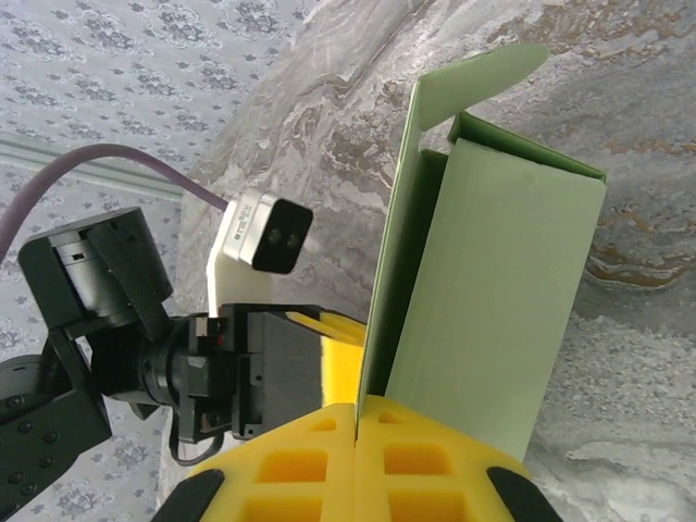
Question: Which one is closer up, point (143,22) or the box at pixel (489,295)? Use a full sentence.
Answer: In the comparison between point (143,22) and the box at pixel (489,295), the closer to the camera is the box at pixel (489,295).

